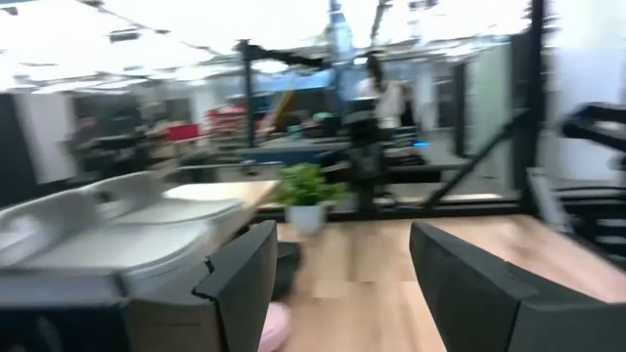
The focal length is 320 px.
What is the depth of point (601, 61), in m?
3.304
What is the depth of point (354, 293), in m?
0.484
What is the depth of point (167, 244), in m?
0.243
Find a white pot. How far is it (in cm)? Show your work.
Location: (305, 216)
Opposite edges: (288, 221), (324, 219)
Size in pixels = √((324 − 288)² + (221 − 219)²) = 36 px
Real size ≈ 8.4 cm
Depth = focal length × real size / size in pixels = 320 × 8.4 / 36 = 74.7 cm
